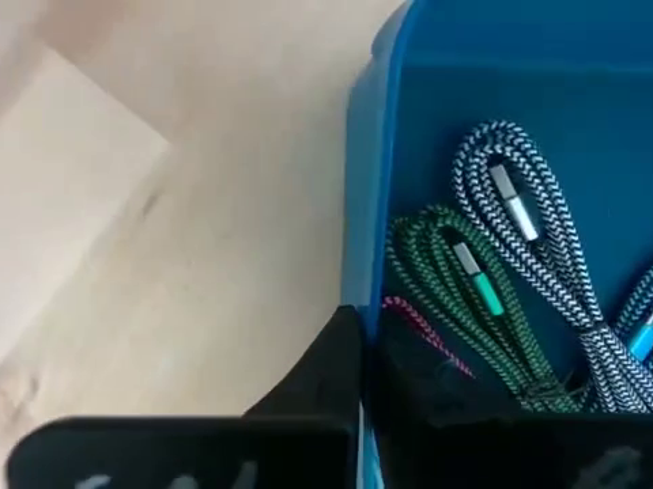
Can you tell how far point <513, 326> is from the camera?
Somewhere near 0.148 meters.
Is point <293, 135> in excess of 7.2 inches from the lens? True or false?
false
